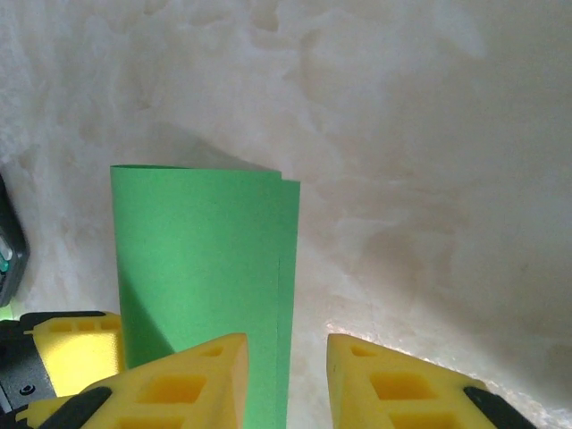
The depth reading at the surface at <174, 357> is 3.0 inches.
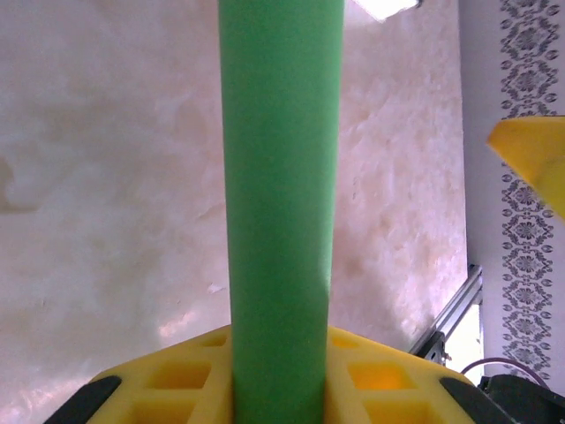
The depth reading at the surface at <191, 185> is 7.8 inches.
